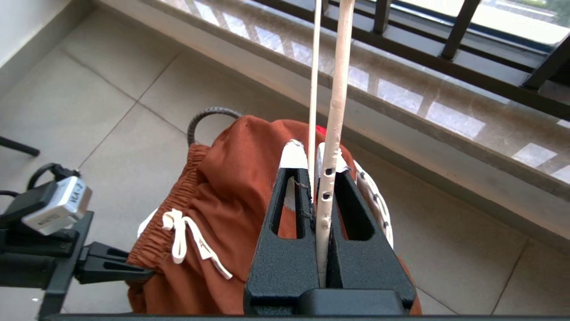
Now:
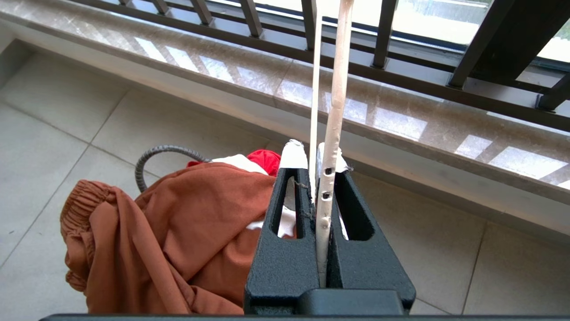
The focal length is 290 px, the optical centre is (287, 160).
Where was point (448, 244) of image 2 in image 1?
[481, 254]
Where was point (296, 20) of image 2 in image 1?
[367, 1]
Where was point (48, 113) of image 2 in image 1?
[102, 66]
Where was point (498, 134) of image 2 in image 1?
[568, 146]
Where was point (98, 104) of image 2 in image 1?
[149, 64]
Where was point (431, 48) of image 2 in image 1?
[509, 45]
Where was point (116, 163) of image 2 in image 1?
[160, 123]
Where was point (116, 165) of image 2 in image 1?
[159, 125]
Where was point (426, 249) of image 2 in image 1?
[457, 256]
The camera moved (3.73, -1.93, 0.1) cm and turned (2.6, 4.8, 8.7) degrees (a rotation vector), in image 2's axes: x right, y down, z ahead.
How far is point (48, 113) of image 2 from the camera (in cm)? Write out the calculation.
Same point in image 1: (102, 66)
Lens distortion: small
With the camera's turn undone = (102, 66) rotated by (-2.6, -4.8, -8.7) degrees = (56, 107)
Parallax in x = 56 - 48 = 8 px, too small to triangulate
Depth by eye ≈ 107.3 cm
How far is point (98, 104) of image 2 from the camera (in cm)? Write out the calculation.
Same point in image 1: (149, 64)
Lens distortion: small
With the camera's turn undone = (149, 64) rotated by (-2.6, -4.8, -8.7) degrees = (107, 99)
Parallax in x = 107 - 98 = 9 px, too small to triangulate
Depth by eye ≈ 103.6 cm
